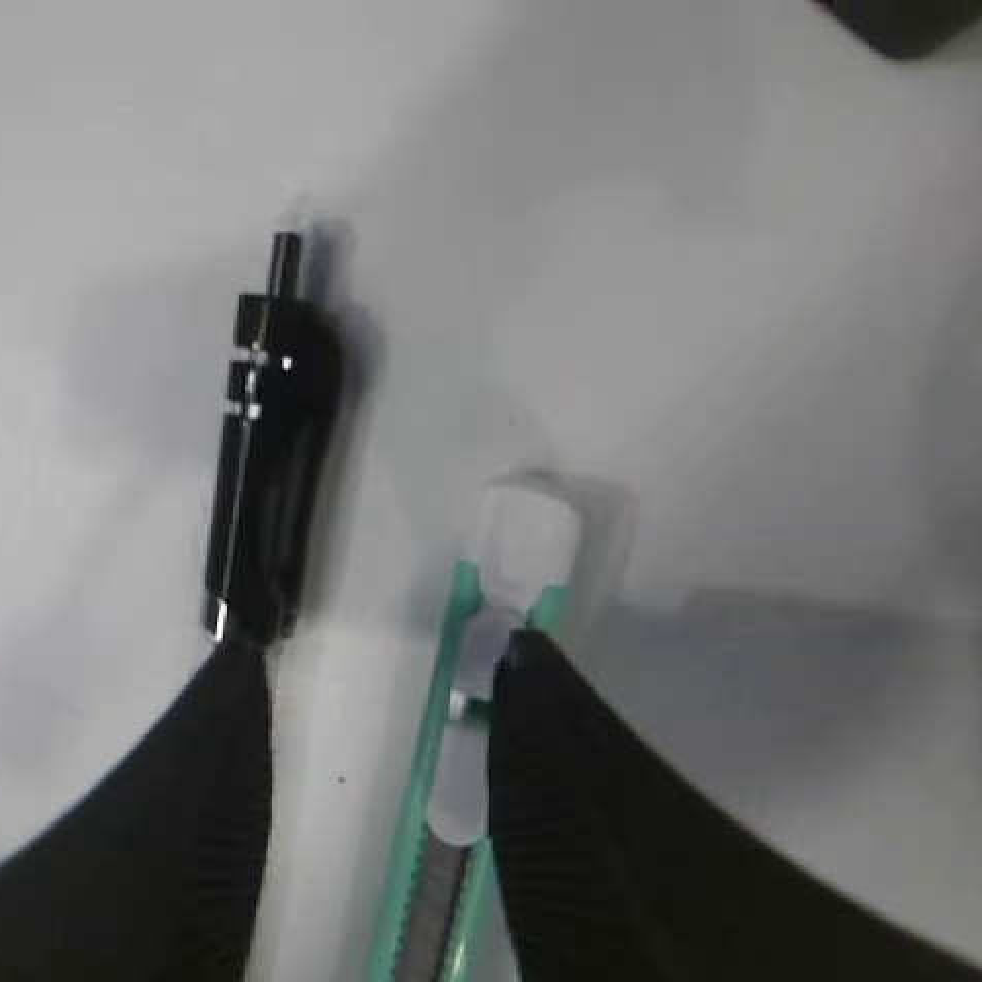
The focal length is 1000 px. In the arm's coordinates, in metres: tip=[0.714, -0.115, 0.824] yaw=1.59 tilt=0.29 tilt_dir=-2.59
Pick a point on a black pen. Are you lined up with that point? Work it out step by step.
Black pen: at (266, 494)
Where the gripper would land: (396, 595)
Gap right in the picture ≈ -0.018 m
Gap up in the picture ≈ 0.016 m
Picture right, in the arm's axes = (cos(yaw), sin(yaw)) = (cos(1.59), sin(1.59)) = (-0.019, 1.000)
Picture up, in the arm's axes = (-sin(yaw), cos(yaw)) = (-1.000, -0.019)
Move = gap right × picture right + gap up × picture up = -0.018 × (-0.019, 1.000) + 0.016 × (-1.000, -0.019) = (-0.016, -0.018) m
Goal = tip + move = (0.714, -0.115) + (-0.016, -0.018) = (0.698, -0.133) m
Distance to move = √((-0.016)² + (-0.018)²) = 0.024 m
Lined up (within 0.02 m)? 0.024 ≥ 0.02, so no
